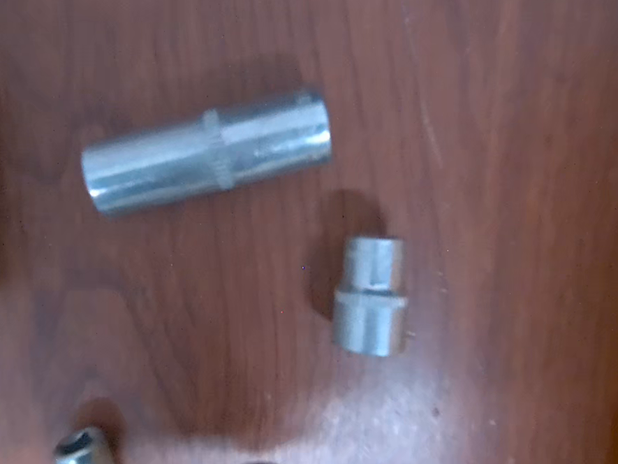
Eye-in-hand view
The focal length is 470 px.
The thinner socket seen at column 249, row 142 — real length?
Answer:
0.047 metres
Please report the distance between the lens and the thinner socket seen at column 249, row 142.
Answer:
0.089 metres
